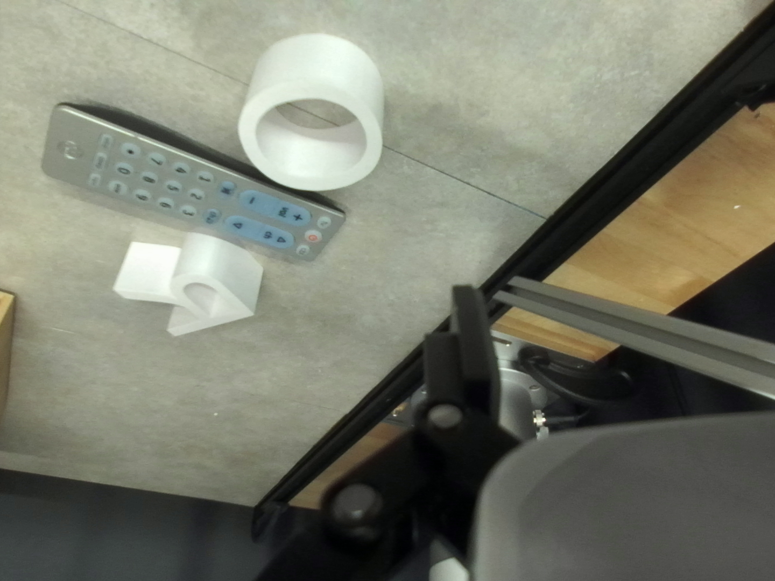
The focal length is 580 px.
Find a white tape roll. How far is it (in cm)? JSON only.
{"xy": [315, 67], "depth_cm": 25.3}
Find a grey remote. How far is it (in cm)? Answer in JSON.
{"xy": [114, 154], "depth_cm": 28.9}
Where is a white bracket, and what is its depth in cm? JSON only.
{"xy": [204, 275], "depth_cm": 34.5}
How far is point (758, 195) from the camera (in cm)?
36.1
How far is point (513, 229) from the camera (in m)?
0.377
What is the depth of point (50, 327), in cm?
45.1
